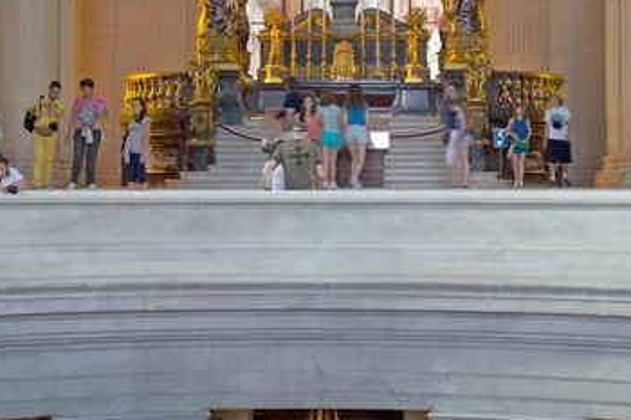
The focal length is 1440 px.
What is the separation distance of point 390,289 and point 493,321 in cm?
70

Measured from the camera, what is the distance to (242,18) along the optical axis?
70.2 feet

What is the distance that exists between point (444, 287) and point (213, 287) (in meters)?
1.52

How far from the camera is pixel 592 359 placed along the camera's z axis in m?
9.41

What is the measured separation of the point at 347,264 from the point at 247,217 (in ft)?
2.54

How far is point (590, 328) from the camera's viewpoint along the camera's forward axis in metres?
9.29

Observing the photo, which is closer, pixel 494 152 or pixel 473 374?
pixel 473 374

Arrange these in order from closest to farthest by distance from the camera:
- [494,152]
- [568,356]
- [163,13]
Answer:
[568,356] → [494,152] → [163,13]

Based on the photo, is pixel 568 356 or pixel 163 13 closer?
pixel 568 356

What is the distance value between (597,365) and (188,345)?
2.72 meters

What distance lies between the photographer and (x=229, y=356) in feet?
32.1

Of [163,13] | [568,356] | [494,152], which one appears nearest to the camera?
[568,356]

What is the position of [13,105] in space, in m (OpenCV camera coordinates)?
(-4.20, -1.45, 19.99)

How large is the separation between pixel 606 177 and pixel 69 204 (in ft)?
39.6

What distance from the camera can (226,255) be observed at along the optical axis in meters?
9.86

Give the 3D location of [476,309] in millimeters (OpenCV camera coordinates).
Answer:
(1051, 646, 9380)

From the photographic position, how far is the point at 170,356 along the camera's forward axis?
31.9 ft

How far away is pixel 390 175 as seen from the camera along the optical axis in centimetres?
1766

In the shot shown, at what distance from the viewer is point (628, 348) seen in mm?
9292

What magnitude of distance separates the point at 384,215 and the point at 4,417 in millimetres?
2883

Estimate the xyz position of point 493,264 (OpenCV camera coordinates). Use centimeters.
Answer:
(119, 36, 964)

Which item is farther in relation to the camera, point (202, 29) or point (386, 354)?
point (202, 29)

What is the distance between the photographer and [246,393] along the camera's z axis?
32.3ft
